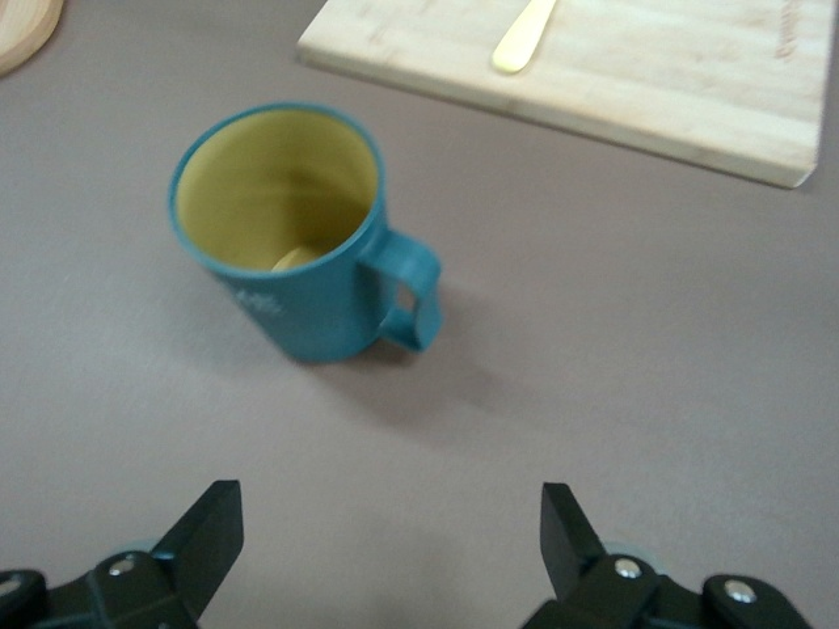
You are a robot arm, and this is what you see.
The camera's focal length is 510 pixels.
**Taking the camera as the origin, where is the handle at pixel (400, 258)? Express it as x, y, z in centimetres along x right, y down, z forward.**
(-0.9, -2.3, 19.1)

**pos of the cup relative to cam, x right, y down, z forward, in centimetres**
(-7.3, -5.6, 25.7)

